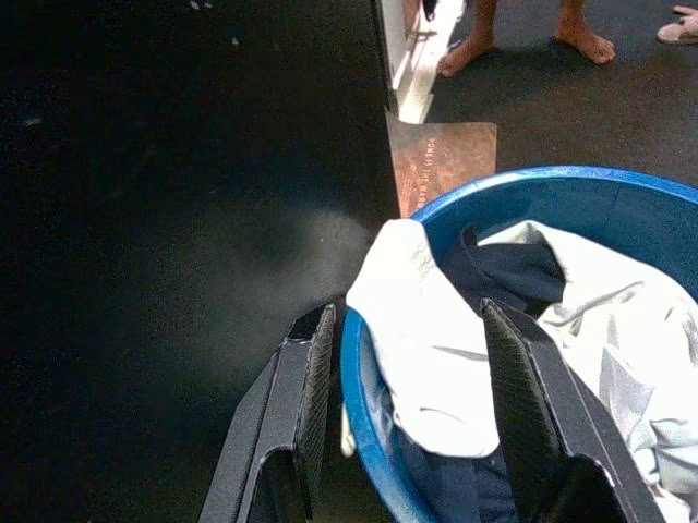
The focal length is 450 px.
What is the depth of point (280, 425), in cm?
7.2
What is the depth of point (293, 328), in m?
0.099
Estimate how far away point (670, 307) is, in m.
0.330
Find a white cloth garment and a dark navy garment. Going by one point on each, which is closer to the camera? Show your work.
White cloth garment: at (622, 327), depth ≈ 33.2 cm
Dark navy garment: at (519, 275), depth ≈ 36.5 cm
Depths: 33.2 < 36.5
Closer: white cloth garment
